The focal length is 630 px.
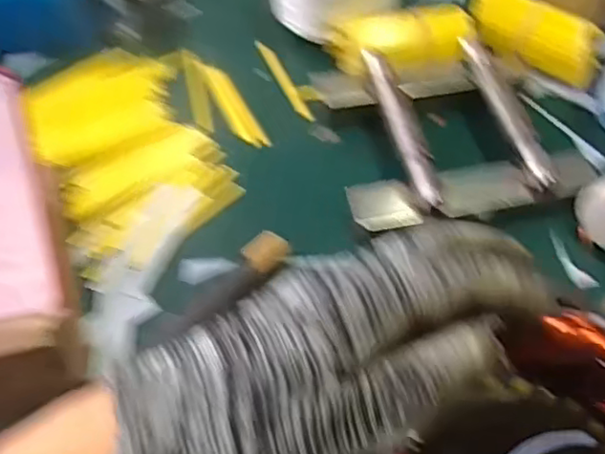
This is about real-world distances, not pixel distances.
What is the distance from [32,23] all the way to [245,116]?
219 mm

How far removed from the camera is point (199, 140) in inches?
22.29

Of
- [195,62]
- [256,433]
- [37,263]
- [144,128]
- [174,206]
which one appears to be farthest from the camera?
[195,62]

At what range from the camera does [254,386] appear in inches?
7.05

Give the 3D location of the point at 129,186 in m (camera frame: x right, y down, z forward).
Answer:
(-0.136, -0.029, 0.533)

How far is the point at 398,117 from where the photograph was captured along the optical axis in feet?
1.726

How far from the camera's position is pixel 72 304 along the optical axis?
1.455ft

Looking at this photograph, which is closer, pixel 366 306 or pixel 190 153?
pixel 366 306

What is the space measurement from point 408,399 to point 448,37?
48.1 cm

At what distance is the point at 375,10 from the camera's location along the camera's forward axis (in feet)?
2.041

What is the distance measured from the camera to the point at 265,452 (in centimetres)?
17.6

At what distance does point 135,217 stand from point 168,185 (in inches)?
1.52

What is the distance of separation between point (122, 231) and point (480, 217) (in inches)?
11.00

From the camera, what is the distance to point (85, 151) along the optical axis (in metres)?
0.554

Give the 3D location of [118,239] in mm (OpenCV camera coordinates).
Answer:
(-138, 12, 504)

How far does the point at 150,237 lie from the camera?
503 millimetres

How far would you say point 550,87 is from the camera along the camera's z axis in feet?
1.953

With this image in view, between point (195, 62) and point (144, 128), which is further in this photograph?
point (195, 62)

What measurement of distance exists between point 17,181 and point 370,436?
35.0cm

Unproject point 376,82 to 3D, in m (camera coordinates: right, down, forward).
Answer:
(0.064, -0.119, 0.551)

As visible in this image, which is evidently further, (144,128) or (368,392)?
(144,128)

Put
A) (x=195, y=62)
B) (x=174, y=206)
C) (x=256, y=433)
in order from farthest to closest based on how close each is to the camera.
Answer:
(x=195, y=62)
(x=174, y=206)
(x=256, y=433)

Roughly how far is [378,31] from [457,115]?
0.341 feet
